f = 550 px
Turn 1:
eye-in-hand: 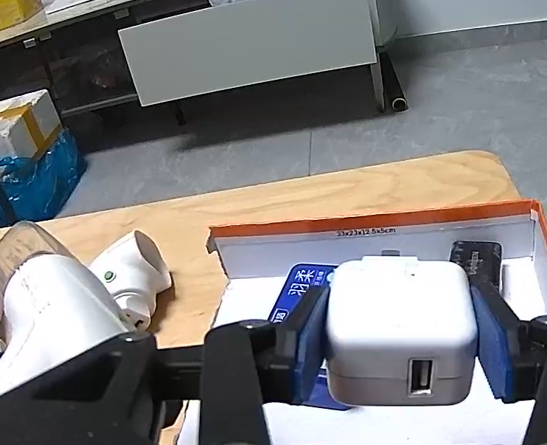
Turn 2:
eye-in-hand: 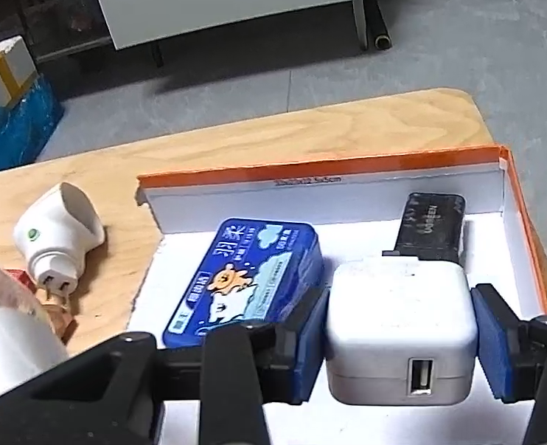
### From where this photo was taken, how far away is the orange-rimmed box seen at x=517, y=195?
255 mm

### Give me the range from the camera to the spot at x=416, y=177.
302 mm

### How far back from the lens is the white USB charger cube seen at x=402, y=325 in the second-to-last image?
113 mm

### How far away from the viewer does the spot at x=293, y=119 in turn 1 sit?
1527 mm

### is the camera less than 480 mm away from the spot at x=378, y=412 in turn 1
yes

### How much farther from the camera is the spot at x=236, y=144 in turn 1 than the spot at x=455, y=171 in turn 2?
1197 mm

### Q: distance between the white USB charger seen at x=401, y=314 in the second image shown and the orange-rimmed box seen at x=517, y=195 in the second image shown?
170 mm

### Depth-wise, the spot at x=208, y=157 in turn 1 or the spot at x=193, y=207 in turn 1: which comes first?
the spot at x=193, y=207 in turn 1

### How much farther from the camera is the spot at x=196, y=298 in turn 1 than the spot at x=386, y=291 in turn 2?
290 mm

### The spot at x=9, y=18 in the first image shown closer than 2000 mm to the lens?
yes

